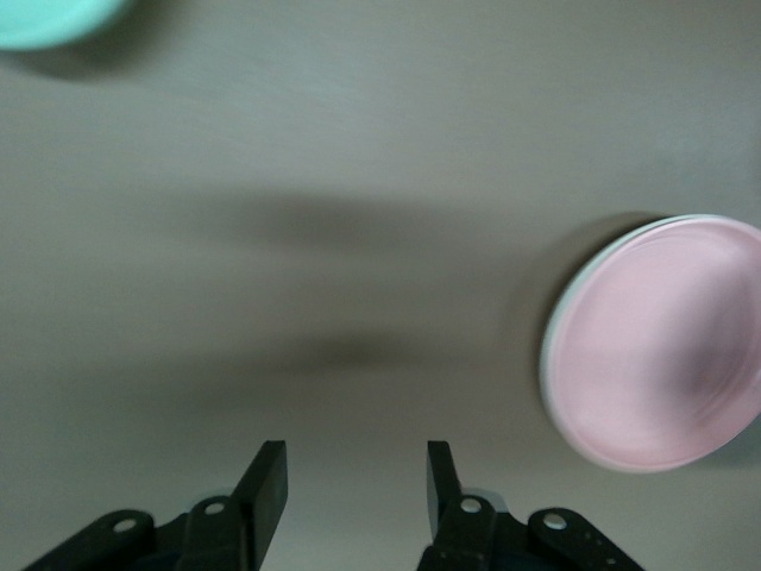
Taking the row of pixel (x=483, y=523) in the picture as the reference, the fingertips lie above it.
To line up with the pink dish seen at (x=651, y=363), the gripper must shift right.
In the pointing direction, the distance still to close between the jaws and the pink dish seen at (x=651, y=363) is 7.5 inches.
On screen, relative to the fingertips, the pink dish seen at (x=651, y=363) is higher.
